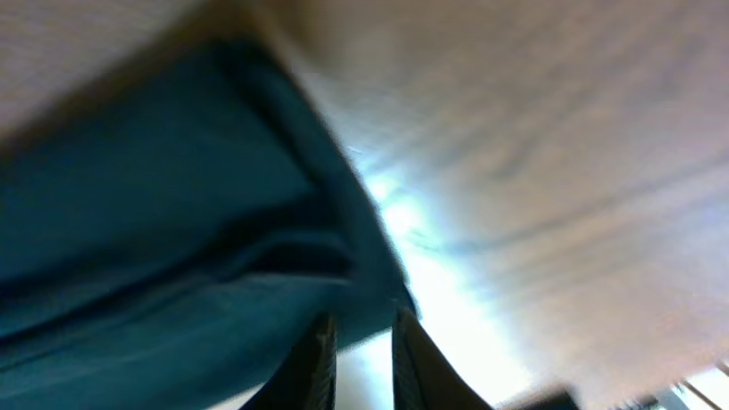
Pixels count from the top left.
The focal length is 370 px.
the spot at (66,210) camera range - 0.13 m
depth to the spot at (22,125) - 0.12 m
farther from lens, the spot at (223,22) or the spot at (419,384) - The spot at (223,22)
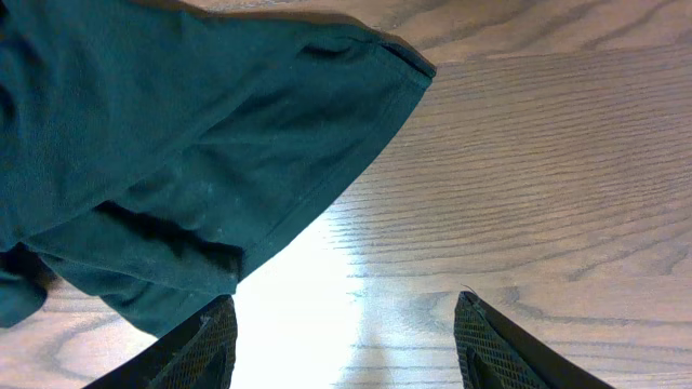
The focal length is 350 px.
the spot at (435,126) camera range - 0.26 m
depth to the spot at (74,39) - 0.24 m
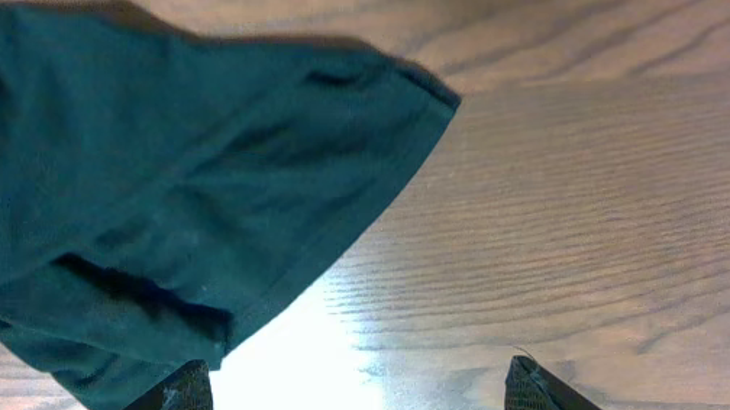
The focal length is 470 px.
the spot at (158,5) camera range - 0.28 m
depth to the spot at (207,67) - 0.29 m
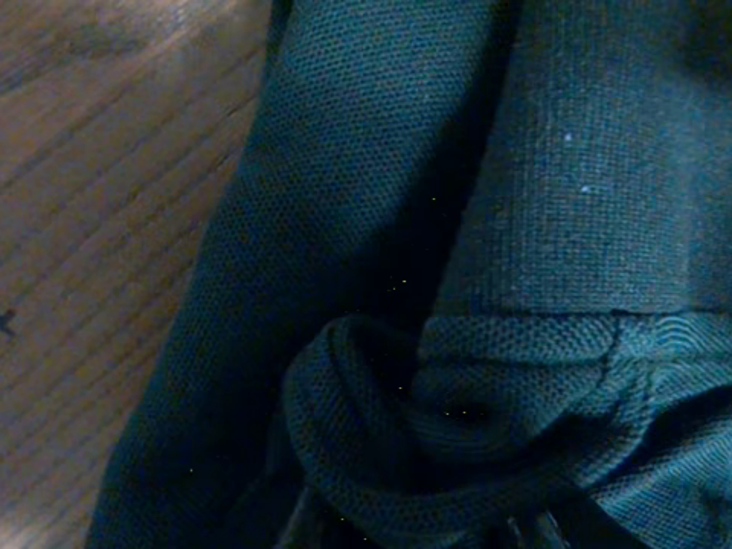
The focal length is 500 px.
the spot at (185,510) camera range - 0.09 m
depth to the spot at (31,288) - 0.10 m
